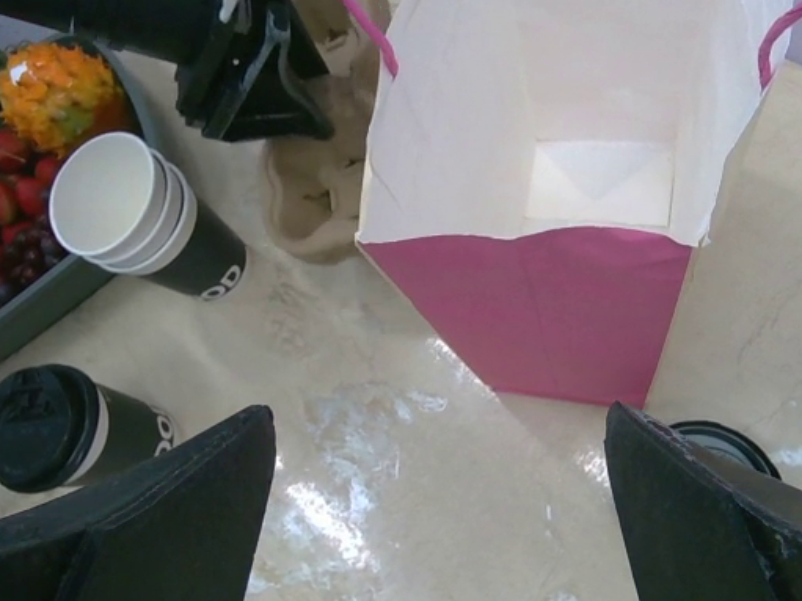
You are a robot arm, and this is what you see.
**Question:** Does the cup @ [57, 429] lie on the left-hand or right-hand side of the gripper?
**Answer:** left

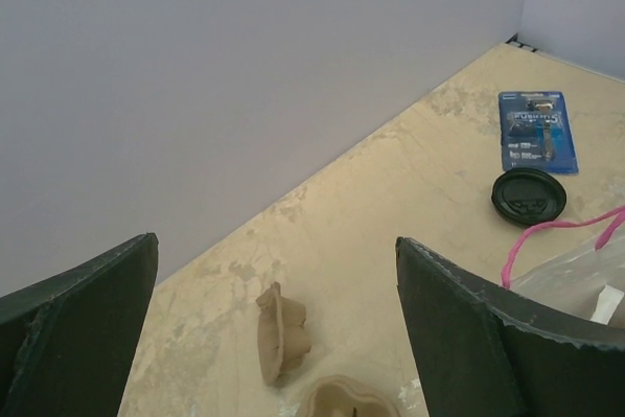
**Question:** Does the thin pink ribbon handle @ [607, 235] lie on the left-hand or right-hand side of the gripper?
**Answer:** right

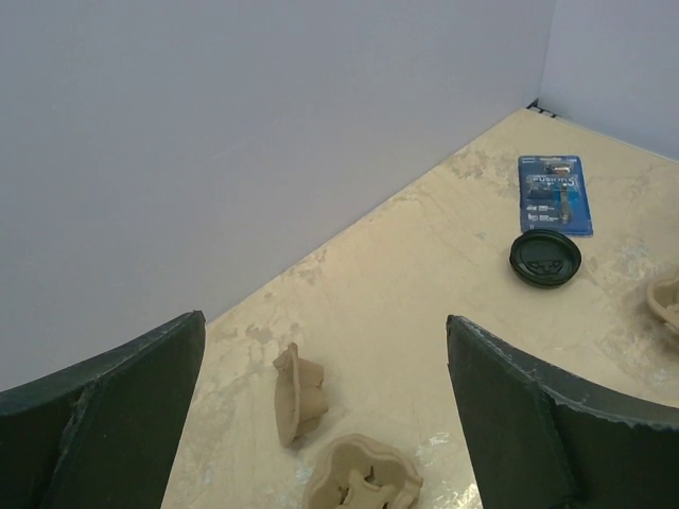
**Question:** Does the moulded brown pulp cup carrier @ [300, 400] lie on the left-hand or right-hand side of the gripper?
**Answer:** left

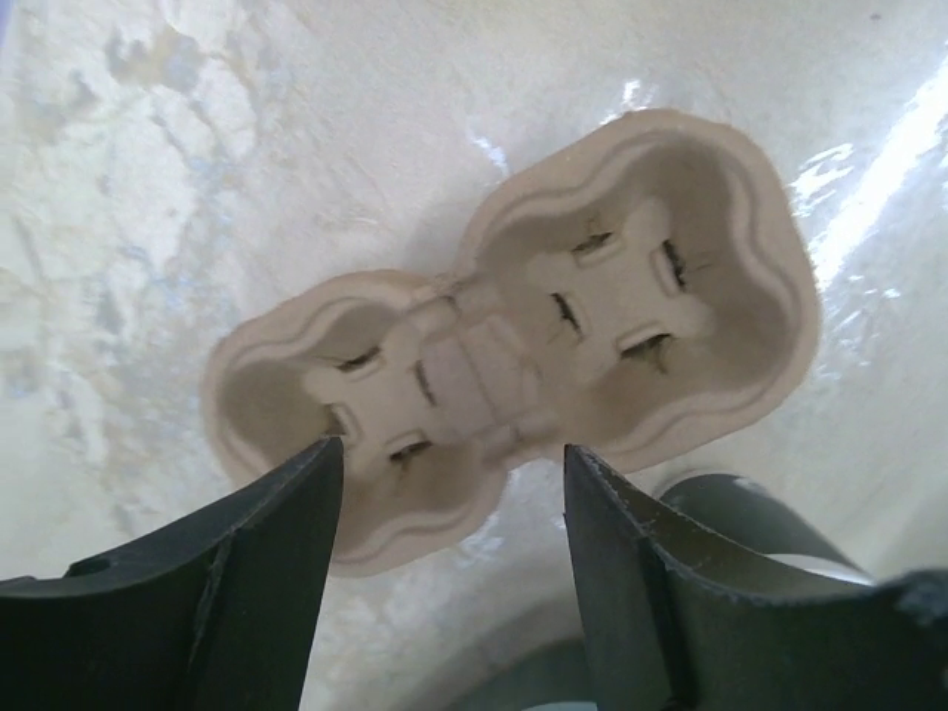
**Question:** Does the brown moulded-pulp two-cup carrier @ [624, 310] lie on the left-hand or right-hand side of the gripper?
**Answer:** right

